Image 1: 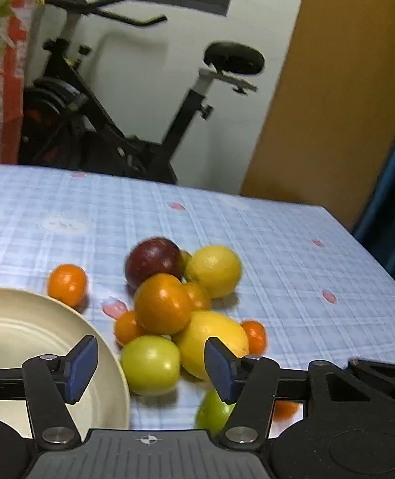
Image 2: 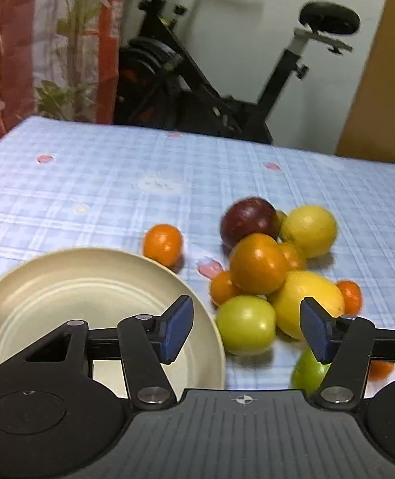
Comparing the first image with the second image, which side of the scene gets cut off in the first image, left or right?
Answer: left
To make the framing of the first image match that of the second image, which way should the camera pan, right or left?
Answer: left
